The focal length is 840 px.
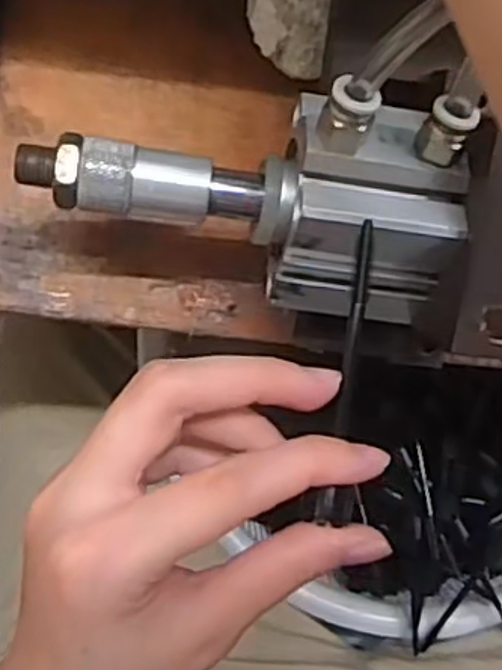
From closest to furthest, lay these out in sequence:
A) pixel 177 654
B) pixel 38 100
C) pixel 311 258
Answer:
pixel 177 654 → pixel 311 258 → pixel 38 100

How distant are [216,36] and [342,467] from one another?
198 mm

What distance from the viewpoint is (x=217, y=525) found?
216 millimetres

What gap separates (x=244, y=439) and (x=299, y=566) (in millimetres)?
39

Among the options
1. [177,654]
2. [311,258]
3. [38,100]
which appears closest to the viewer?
[177,654]

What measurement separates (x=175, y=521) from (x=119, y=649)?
0.121ft

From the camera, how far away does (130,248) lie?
0.336 m

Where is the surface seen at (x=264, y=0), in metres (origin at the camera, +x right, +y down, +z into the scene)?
(0.005, -0.125, 0.317)

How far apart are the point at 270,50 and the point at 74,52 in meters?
0.079

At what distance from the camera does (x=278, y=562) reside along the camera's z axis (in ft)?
0.770

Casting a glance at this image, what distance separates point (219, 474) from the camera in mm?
219

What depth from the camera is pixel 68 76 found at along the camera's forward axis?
0.334 meters

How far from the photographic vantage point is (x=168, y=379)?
22.3cm

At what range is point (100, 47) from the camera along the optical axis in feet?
1.108

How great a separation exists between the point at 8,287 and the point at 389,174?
0.156m

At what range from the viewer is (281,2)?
31.5cm

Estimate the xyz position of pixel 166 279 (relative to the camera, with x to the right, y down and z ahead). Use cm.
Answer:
(-3.4, -2.2, 33.6)

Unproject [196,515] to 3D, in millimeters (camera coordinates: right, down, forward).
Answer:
(-14, 46, 216)

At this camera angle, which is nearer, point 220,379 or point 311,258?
point 220,379

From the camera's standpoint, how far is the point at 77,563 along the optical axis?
0.689ft

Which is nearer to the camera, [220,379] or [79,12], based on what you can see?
[220,379]

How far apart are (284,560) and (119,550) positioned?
4.9 cm

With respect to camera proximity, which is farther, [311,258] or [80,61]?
[80,61]
